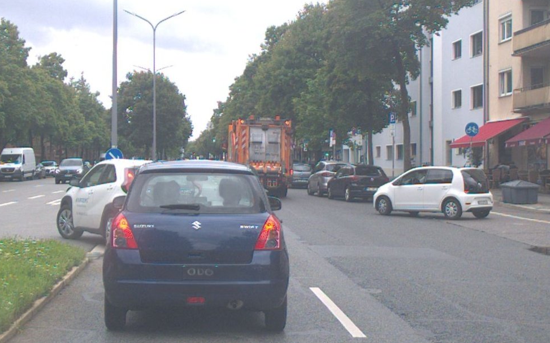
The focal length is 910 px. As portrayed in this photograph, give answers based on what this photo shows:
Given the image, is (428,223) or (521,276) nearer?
(521,276)

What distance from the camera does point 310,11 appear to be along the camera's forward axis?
206 ft

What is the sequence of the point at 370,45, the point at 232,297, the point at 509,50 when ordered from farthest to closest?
the point at 509,50, the point at 370,45, the point at 232,297

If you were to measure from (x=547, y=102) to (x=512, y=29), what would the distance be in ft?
13.5

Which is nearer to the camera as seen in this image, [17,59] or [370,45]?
[370,45]

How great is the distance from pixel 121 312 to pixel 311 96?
161ft

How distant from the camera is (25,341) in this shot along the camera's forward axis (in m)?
7.60

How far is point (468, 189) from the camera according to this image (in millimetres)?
25987

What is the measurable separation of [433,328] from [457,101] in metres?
50.1

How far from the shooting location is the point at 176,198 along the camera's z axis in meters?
9.05

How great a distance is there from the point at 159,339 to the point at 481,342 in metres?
2.77

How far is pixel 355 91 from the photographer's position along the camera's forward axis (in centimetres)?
4272

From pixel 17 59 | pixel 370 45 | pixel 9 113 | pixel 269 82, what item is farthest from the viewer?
pixel 17 59

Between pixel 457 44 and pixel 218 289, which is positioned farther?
pixel 457 44

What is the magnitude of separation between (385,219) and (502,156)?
85.4 ft

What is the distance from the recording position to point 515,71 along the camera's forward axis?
1858 inches

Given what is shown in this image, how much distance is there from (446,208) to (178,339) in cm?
1951

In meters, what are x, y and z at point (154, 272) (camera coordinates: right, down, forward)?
(-1.03, 0.83, 7.78)

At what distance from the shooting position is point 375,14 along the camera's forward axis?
35930 millimetres

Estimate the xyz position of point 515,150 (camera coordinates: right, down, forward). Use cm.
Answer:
(1225, -104, 4720)

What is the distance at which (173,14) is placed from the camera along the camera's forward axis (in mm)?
58089

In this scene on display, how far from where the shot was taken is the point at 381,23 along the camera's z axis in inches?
1397

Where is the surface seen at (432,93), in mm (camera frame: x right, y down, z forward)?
(10847, -5154, 63784)
